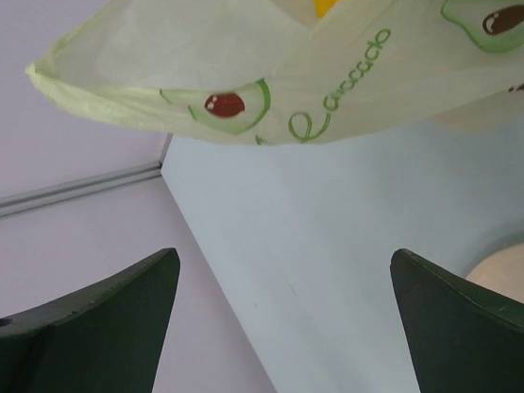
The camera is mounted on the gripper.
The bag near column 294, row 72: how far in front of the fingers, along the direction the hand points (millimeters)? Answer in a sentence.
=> For the fingertips to be even with the bag near column 294, row 72, the arm must advance 110mm.
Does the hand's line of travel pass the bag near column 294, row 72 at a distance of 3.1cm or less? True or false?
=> true
